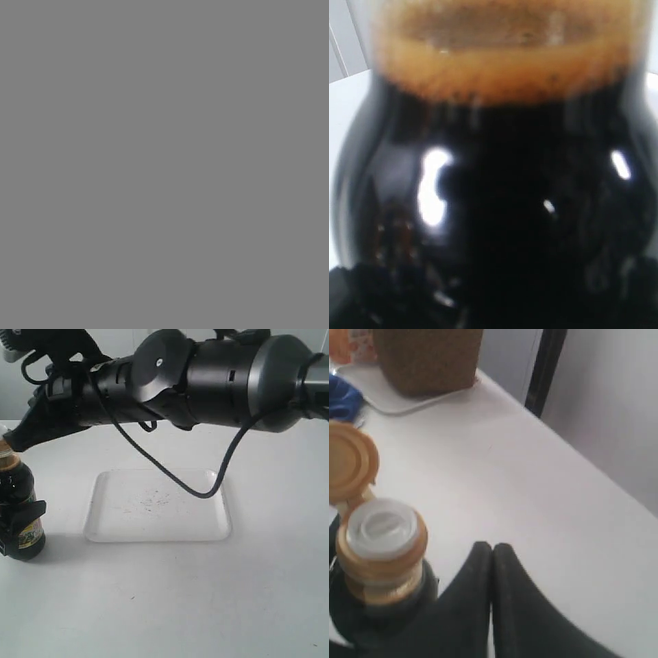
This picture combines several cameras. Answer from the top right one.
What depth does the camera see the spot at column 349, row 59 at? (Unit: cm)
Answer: 85.6 cm.
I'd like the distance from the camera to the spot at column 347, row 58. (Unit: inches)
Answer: 33.5 in.
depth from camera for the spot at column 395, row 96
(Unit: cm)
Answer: 40.1 cm.
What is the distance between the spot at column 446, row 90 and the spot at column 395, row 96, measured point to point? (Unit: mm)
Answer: 65 mm.
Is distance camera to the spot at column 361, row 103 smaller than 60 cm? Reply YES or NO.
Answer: YES.
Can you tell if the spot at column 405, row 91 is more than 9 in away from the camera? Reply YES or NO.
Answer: YES.
